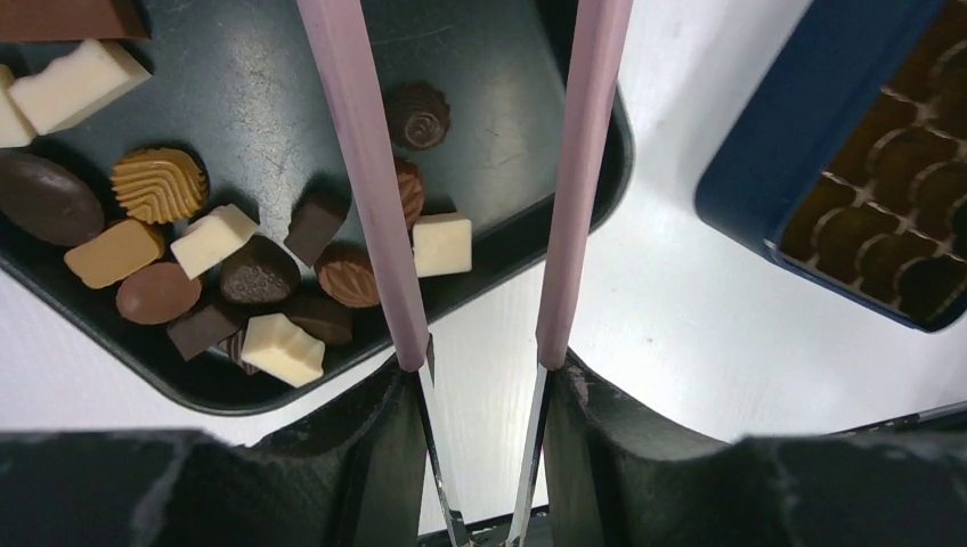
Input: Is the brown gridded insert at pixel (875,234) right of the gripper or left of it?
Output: right
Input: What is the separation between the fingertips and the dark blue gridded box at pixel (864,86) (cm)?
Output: 19.3cm
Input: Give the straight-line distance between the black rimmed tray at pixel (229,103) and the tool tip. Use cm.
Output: 14.0cm
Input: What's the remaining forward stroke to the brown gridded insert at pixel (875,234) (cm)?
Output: 10.5cm
